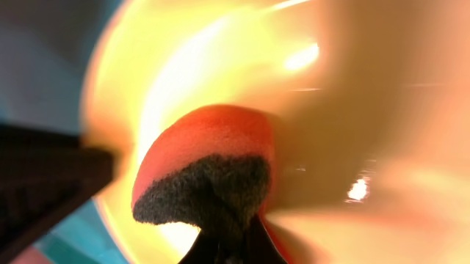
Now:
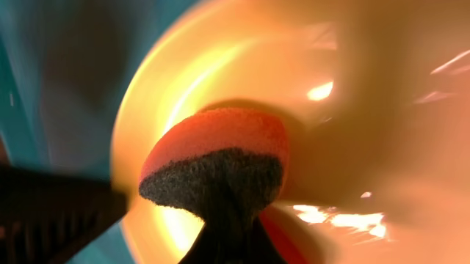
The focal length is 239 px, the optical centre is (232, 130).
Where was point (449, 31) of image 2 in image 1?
out of view
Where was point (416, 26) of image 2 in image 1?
out of view
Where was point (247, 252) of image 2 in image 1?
on the gripper
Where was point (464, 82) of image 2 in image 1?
out of view
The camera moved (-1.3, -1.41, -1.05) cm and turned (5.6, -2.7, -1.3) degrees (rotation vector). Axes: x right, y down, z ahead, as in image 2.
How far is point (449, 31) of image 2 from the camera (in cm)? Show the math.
Same point in image 1: out of view, so can't triangulate
Depth by eye ≈ 6.1 cm
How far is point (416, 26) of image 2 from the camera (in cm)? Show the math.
Same point in image 1: out of view, so can't triangulate
Depth by eye ≈ 6.3 cm
